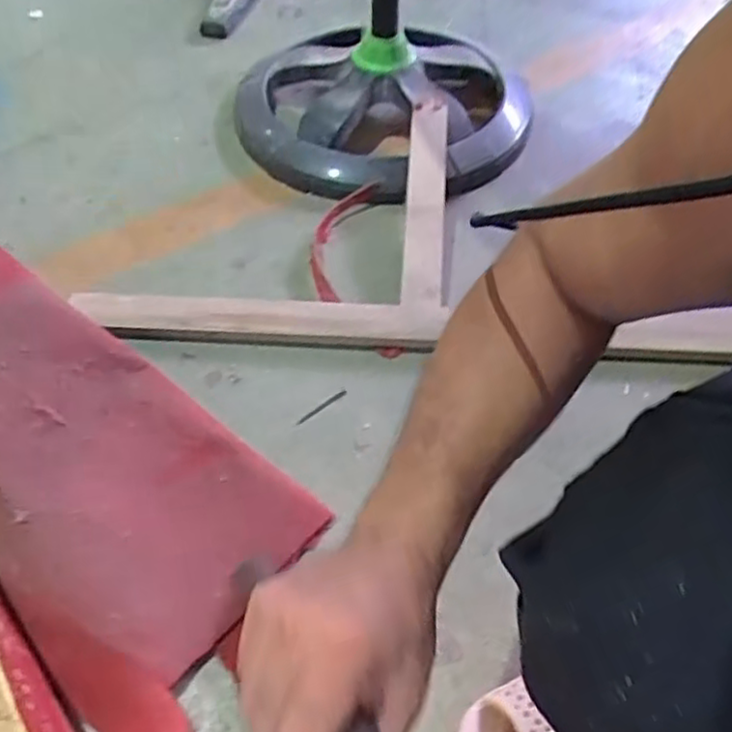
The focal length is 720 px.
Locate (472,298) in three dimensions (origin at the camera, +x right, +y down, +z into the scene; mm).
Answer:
(65, -41, 437)

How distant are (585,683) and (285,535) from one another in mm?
487

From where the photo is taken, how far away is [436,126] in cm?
102.3

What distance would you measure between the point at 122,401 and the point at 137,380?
0.097 feet

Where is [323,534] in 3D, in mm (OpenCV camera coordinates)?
(-42, 169, 721)

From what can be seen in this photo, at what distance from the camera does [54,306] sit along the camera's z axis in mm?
725

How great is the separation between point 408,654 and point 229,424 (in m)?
0.48

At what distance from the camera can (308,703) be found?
1.025 feet

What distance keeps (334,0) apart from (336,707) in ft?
5.20

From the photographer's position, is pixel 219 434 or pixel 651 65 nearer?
pixel 219 434

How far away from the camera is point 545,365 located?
0.41m

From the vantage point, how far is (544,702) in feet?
0.93

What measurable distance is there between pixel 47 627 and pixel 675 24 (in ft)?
4.74

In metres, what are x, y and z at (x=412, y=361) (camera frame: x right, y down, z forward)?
(0.056, -0.005, 0.853)

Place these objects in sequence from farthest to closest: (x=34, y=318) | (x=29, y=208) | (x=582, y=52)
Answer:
(x=582, y=52)
(x=29, y=208)
(x=34, y=318)

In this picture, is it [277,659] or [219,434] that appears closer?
[277,659]

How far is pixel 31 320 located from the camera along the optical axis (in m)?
0.70

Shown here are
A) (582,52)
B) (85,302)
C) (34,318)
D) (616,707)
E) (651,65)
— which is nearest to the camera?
(616,707)

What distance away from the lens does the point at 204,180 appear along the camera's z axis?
3.841 ft

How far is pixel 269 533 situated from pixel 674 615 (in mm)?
518

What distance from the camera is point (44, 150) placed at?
113.6 cm

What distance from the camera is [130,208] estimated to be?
1114 millimetres

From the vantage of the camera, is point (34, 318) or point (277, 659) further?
point (34, 318)
